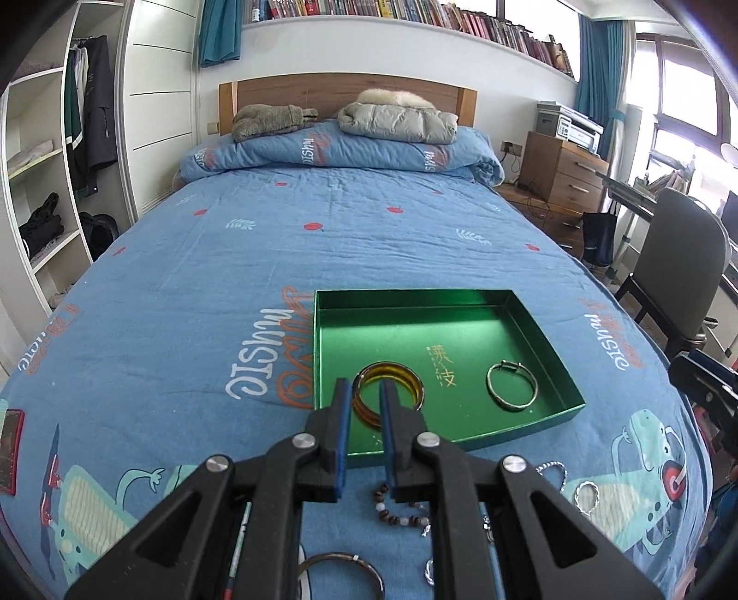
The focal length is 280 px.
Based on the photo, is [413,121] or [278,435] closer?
[278,435]

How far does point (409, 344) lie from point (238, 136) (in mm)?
1237

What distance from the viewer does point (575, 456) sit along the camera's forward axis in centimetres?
22.2

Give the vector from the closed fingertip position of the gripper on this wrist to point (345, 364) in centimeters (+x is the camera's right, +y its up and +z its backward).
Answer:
(-2.2, -2.6, -18.3)

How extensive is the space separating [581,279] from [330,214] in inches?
25.76

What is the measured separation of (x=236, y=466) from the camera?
2.66 inches

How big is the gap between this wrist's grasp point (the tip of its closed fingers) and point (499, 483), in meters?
0.080

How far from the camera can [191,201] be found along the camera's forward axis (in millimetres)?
782

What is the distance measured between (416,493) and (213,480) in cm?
5.5

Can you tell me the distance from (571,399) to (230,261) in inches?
22.73

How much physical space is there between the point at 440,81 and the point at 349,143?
863 mm

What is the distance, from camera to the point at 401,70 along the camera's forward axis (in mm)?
1221

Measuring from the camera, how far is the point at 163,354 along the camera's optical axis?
0.301 metres

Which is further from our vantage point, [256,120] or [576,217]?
[576,217]

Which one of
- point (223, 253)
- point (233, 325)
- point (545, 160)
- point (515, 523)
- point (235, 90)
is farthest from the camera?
point (545, 160)

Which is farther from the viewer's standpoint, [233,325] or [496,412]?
[233,325]

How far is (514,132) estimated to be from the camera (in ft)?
4.724

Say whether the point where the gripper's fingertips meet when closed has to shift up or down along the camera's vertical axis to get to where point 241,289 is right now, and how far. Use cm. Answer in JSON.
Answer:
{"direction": "up", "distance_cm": 6.9}

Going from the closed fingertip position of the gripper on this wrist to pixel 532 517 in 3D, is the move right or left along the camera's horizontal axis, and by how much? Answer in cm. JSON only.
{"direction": "right", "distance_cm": 3.9}

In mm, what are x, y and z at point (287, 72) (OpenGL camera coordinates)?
(-455, 1397, -1176)

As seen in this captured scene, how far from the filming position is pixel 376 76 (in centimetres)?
121.4

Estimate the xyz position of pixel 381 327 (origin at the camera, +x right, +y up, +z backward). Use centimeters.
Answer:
(2.1, -2.2, -36.2)

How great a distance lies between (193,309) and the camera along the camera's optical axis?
371 mm

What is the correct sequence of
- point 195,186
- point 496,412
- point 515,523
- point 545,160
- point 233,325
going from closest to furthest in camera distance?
point 515,523
point 496,412
point 233,325
point 195,186
point 545,160

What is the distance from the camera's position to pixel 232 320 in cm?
35.8

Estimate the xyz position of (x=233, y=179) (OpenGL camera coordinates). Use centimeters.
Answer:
(-53.6, 53.6, -97.7)

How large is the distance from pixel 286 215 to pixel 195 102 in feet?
5.048
